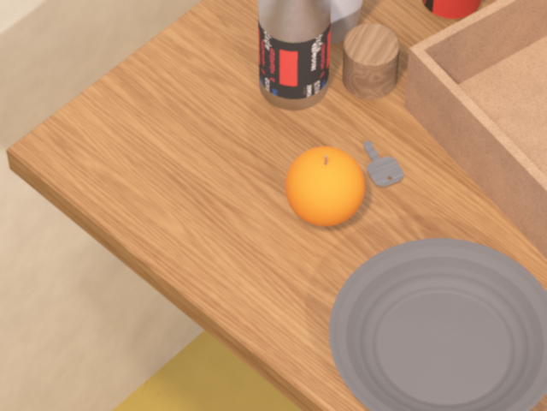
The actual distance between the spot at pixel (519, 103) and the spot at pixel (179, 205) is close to 0.3 m.
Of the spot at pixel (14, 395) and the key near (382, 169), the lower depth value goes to the key near (382, 169).
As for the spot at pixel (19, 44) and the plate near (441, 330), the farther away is the spot at pixel (19, 44).
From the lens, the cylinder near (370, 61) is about 1.5 m away.
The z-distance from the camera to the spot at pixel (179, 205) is 1.5 m.
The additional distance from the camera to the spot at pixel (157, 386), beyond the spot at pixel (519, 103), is 0.8 m.
